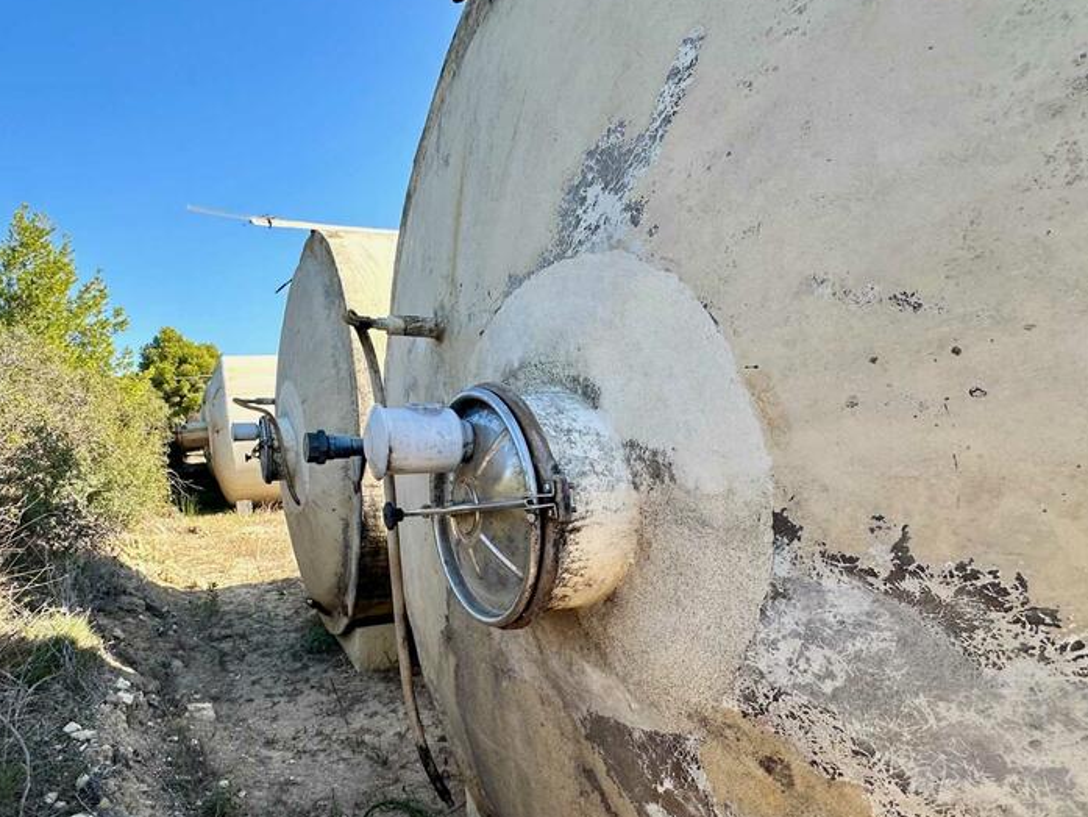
To grasp the white pipe fitting @ (x=416, y=439), what opening width is needed? (Unit: m) Digits only.
0.12

How far off is the white pipe fitting @ (x=416, y=439) from whoever took this picture? (Unit: m) Digits only.
1.55

How much length does the round metal hatch @ (x=501, y=531) have? (Unit: m) Digits only.
0.43

Determine the distance from the white pipe fitting @ (x=416, y=439) to the round metal hatch @ (x=501, y=531). (Unit: m) Digits only.
0.23

